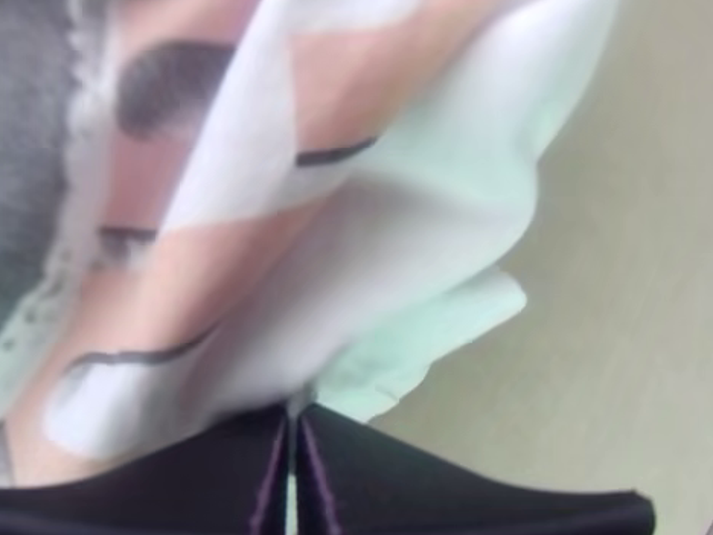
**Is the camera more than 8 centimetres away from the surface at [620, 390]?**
Yes.

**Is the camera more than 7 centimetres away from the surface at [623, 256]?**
Yes.

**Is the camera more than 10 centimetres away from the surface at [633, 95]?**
Yes.

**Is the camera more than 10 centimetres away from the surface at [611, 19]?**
Yes.

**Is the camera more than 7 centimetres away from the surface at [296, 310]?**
Yes.

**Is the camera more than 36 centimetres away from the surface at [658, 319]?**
No.

